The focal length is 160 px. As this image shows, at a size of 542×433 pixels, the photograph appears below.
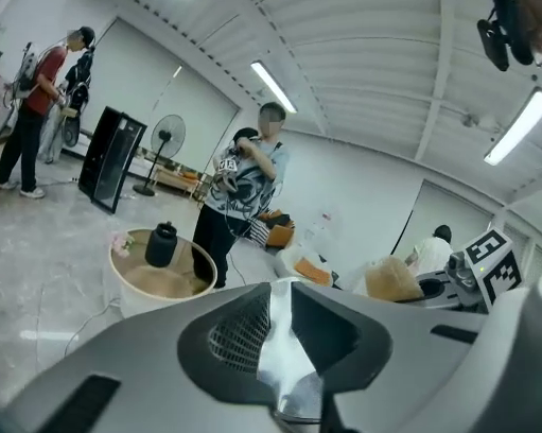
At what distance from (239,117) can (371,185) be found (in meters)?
3.55

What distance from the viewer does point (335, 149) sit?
3146 mm

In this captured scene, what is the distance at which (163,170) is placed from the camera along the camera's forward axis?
2.84 m

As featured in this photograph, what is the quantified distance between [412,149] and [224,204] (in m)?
3.25

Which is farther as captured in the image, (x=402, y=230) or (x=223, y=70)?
(x=223, y=70)

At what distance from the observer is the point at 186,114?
2.97 meters

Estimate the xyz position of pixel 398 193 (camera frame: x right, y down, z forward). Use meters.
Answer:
(2.302, -0.380, 2.397)

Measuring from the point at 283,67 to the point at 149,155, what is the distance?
3.21 m

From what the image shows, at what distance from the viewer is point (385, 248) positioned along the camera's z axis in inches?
95.29

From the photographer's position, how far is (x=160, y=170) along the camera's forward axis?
9.192ft

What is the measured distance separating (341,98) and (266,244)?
9.536ft

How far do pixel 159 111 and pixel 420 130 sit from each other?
4831mm

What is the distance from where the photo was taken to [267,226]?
319.1 cm

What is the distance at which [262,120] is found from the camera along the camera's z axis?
98.9 centimetres

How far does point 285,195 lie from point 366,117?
2.30 metres

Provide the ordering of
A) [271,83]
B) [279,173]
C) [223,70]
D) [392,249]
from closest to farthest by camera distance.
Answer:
[279,173] → [271,83] → [392,249] → [223,70]

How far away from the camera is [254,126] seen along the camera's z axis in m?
4.08

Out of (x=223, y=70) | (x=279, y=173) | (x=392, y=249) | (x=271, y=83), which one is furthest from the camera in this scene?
(x=223, y=70)

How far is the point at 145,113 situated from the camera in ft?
7.97

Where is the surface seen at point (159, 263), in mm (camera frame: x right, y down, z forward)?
(-548, 240, 696)

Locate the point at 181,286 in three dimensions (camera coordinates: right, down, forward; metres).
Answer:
(-0.645, 0.511, 1.048)

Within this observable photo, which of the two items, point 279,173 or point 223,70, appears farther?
point 223,70

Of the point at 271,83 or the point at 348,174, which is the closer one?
the point at 271,83
